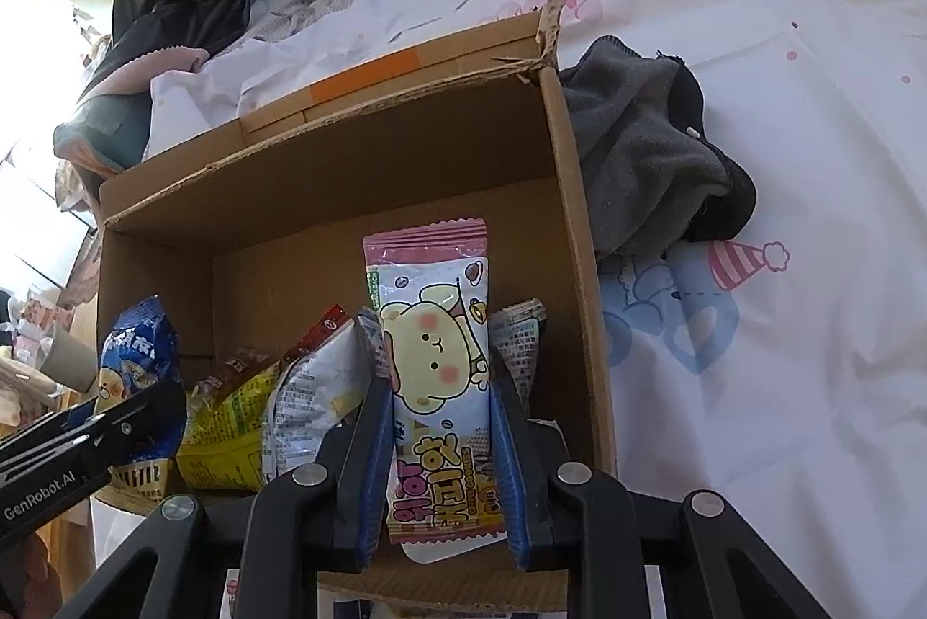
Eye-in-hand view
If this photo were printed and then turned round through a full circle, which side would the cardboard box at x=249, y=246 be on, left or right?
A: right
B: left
B
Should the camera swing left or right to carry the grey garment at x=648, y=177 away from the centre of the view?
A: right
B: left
B
